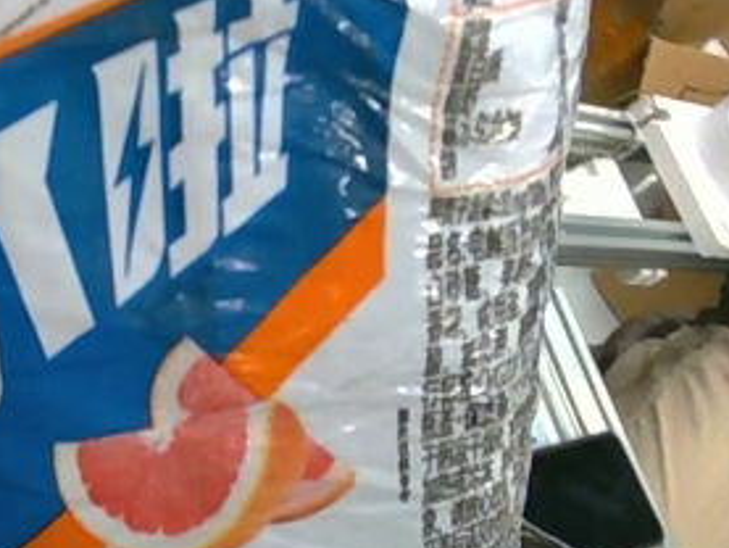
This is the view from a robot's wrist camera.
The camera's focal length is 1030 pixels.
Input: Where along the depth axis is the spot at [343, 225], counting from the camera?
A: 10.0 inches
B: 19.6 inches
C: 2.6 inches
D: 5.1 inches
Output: C
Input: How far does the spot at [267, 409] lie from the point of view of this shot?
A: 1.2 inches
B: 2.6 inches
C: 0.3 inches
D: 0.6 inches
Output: B
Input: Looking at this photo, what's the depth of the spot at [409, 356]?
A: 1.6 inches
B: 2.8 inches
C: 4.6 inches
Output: B
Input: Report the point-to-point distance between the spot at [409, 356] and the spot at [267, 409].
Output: 0.4 inches.
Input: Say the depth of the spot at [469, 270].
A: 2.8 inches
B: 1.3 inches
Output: A
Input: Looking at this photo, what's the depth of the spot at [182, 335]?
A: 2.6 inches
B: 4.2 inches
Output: A
